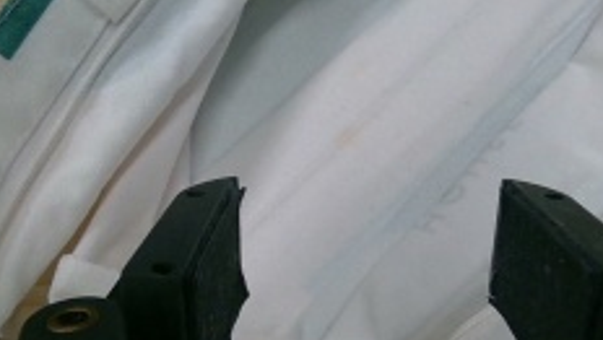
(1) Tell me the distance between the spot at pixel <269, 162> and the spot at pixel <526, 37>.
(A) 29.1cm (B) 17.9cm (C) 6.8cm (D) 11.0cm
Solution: (D) 11.0cm
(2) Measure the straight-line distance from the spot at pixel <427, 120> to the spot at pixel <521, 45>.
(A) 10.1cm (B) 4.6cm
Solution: (B) 4.6cm
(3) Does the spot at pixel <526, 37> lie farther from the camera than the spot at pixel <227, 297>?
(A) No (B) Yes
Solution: (B) Yes
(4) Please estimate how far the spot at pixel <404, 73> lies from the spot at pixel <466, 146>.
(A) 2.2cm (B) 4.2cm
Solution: (B) 4.2cm
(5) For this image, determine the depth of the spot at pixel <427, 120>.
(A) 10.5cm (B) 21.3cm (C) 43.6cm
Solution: (B) 21.3cm
